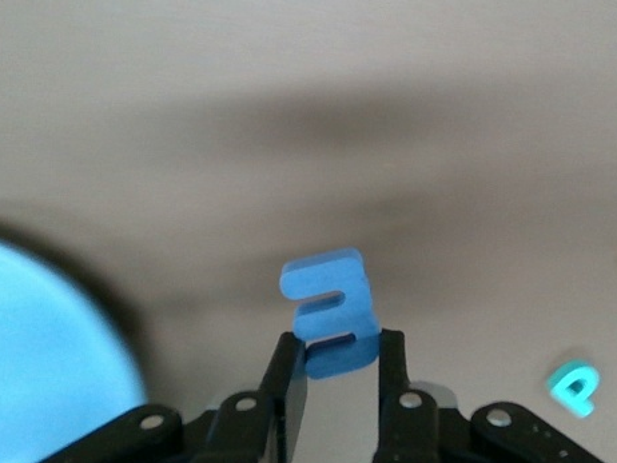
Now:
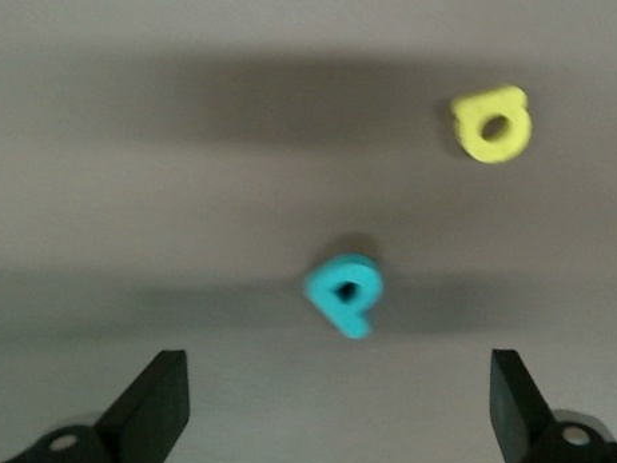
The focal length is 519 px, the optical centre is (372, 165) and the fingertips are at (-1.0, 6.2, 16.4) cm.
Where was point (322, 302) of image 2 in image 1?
[563, 396]
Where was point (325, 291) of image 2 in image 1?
[564, 388]
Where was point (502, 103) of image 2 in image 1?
out of view
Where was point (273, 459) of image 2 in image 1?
out of view
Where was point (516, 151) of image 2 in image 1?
out of view
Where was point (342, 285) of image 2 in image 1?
[573, 383]
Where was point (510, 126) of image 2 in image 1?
out of view
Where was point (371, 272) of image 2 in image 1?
[591, 371]
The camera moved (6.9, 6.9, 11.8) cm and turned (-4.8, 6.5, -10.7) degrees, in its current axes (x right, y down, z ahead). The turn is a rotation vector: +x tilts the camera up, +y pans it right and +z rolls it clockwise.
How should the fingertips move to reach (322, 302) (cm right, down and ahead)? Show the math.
Match in image 1: (563, 396)
Lens distortion: small
Without the rotation = (563, 396) rotated by (4.8, -6.5, 10.7) degrees = (455, 364)
Parallax in x = 455 - 322 = 133 px
Pixels from centre = 455 - 372 = 83 px
Depth = (focal length · move right - pixels from centre · move ahead) / parallax = (519 · 6.9 - 83 · 11.8) / 133 = (3581.1 - 979.4) / 133 = 2601.7 / 133 = 19.6 cm
Right of the camera = (x - centre x) · depth / focal length = (322 - 372) · 19.6 / 519 = -1.9 cm
Down from the camera = (y - centre y) · depth / focal length = (302 - 165) · 19.6 / 519 = 5.2 cm
From the fingertips = (right, down, depth) - fingertips = (-1.9, 5.2, 19.6) - (-1.0, 6.2, 16.4) = (-0.9, -1.0, 3.2) cm
Between the fingers? no
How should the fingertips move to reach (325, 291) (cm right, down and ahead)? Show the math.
Match in image 1: (564, 388)
Lens distortion: small
Without the rotation = (564, 388) rotated by (4.8, -6.5, 10.7) degrees = (457, 357)
Parallax in x = 457 - 325 = 132 px
Pixels from centre = 457 - 372 = 85 px
Depth = (focal length · move right - pixels from centre · move ahead) / parallax = (519 · 6.9 - 85 · 11.8) / 132 = (3581.1 - 1003) / 132 = 2578.1 / 132 = 19.5 cm
Right of the camera = (x - centre x) · depth / focal length = (325 - 372) · 19.5 / 519 = -1.8 cm
Down from the camera = (y - centre y) · depth / focal length = (291 - 165) · 19.5 / 519 = 4.7 cm
From the fingertips = (right, down, depth) - fingertips = (-1.8, 4.7, 19.5) - (-1.0, 6.2, 16.4) = (-0.8, -1.5, 3.1) cm
Between the fingers? no
